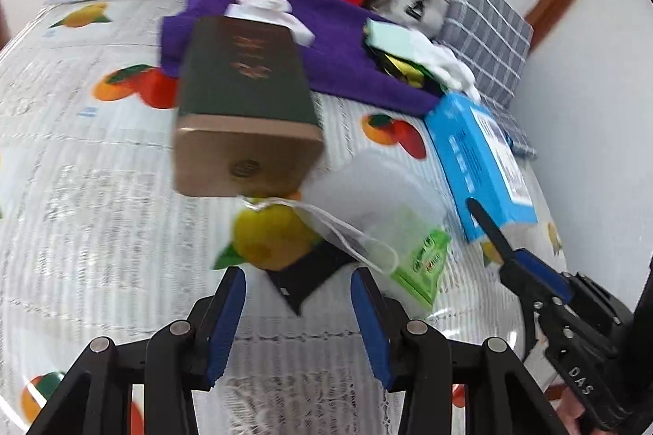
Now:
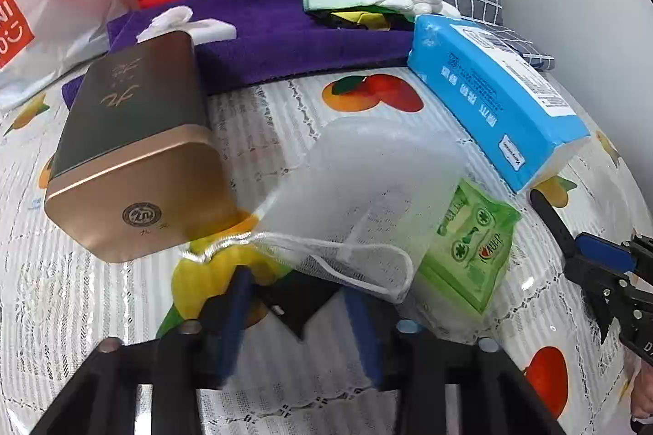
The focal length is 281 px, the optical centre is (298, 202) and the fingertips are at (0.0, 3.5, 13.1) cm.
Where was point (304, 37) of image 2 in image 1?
[368, 74]
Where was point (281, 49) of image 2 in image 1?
[348, 76]
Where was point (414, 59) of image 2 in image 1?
[432, 119]
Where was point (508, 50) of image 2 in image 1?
[503, 142]
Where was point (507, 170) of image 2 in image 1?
[468, 224]
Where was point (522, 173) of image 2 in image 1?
[478, 230]
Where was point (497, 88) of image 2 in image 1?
[483, 168]
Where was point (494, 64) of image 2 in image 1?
[488, 150]
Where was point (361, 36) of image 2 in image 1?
[405, 89]
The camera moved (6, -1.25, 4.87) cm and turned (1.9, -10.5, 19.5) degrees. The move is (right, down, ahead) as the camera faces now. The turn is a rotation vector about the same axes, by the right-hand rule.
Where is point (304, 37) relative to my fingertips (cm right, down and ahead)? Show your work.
Same point in image 1: (368, 74)
Lens distortion: noticeable, but triangulation still works here
Corrected for the turn = (368, 74) rotated by (-1.9, 10.5, -19.5) degrees = (375, 54)
Shift in x = 375 − 304 = 71 px
Pixels from centre = 375 − 298 = 77 px
Depth = (focal length × move right − pixels from centre × move ahead) ÷ shift = (281 × 6 − 77 × 4.87) ÷ 71 = (1686 − 374.99) ÷ 71 = 1311.01 ÷ 71 = 18.5 cm
Right of the camera ≈ 0.5 cm
Down from the camera ≈ -12.3 cm
Offset = (right, down, depth) − fingertips = (0.5, -12.3, 18.5) − (0.0, 3.5, 13.1) = (0.5, -15.8, 5.4) cm
Would closing now pinch that exact spot? no
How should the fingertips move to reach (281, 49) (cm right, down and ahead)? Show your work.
Same point in image 1: (348, 76)
Lens distortion: noticeable, but triangulation still works here
Corrected for the turn = (348, 76) rotated by (-1.9, 10.5, -19.5) degrees = (356, 64)
Shift in x = 356 − 281 = 75 px
Pixels from centre = 356 − 298 = 58 px
Depth = (focal length × move right − pixels from centre × move ahead) ÷ shift = (281 × 6 − 58 × 4.87) ÷ 75 = (1686 − 282.46) ÷ 75 = 1403.54 ÷ 75 = 18.7 cm
Right of the camera ≈ -1.2 cm
Down from the camera ≈ -11.4 cm
Offset = (right, down, depth) − fingertips = (-1.2, -11.4, 18.7) − (0.0, 3.5, 13.1) = (-1.2, -14.9, 5.6) cm
Would closing now pinch that exact spot? no
